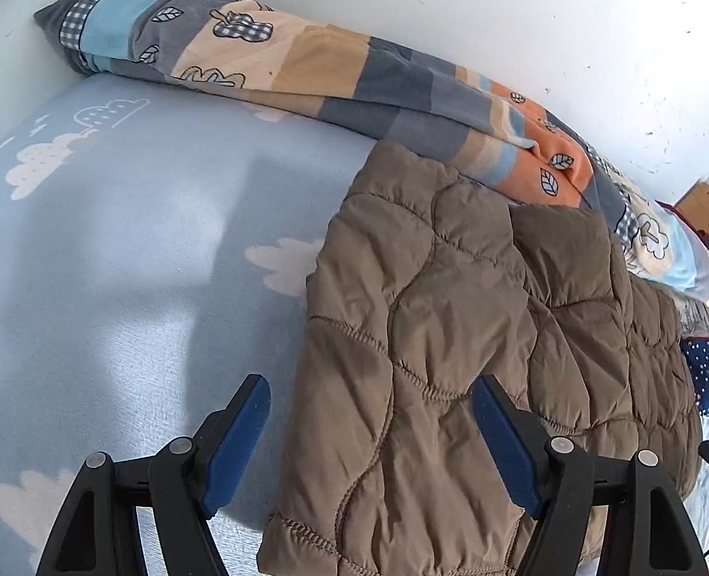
Quick one: depth of the spot at pixel x=402, y=132 in cm? Tell me briefly.
Along the camera's viewing axis, the spot at pixel x=402, y=132 is 45.2 cm out.
Depth of the spot at pixel x=373, y=244 from the viewer in cm? Tell me briefly.
The estimated depth of the spot at pixel x=373, y=244 from the camera is 18.8 cm.
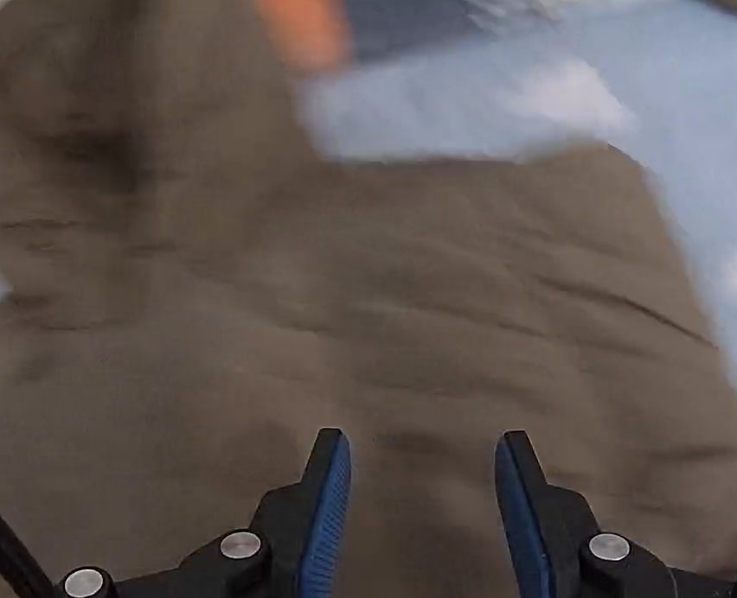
Quick one: depth of the spot at pixel x=163, y=475 in cm? Tell me briefly.
Along the camera's viewing axis, the spot at pixel x=163, y=475 is 21.3 cm out.
Depth of the spot at pixel x=726, y=211 from the viewer in cm? Tell me briefly.
The estimated depth of the spot at pixel x=726, y=211 from the camera is 28.2 cm.
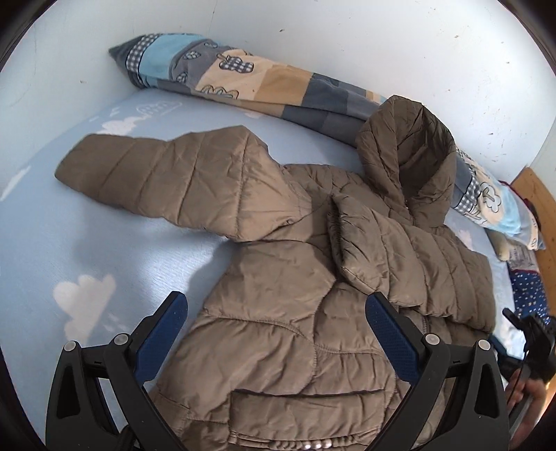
Quick one: depth of the spot at pixel x=331, y=146 in cm? Tell me briefly.
Along the camera's viewing axis, the spot at pixel x=331, y=146 is 49.0 cm out.
Depth of the spot at pixel x=308, y=392 from the viewer in cm? Tell me briefly.
The estimated depth of the spot at pixel x=308, y=392 from the camera is 13.7 cm.
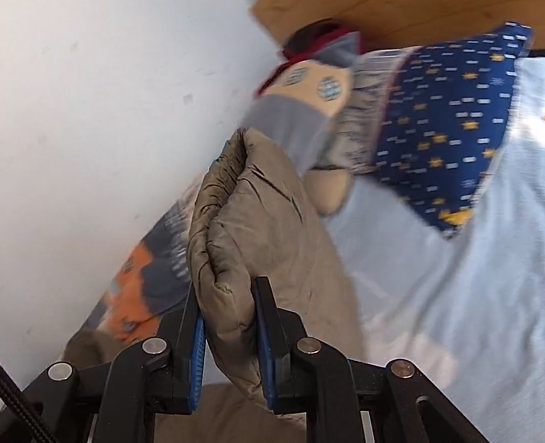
Quick one: depth of the spot at pixel x=73, y=326 in cm? Tell me briefly.
Along the camera's viewing axis, the spot at pixel x=73, y=326 is 97.7 cm out.
Depth of the spot at pixel x=48, y=94 from the viewer in cm? Tell me briefly.
The estimated depth of the spot at pixel x=48, y=94 from the camera is 75.5 cm.
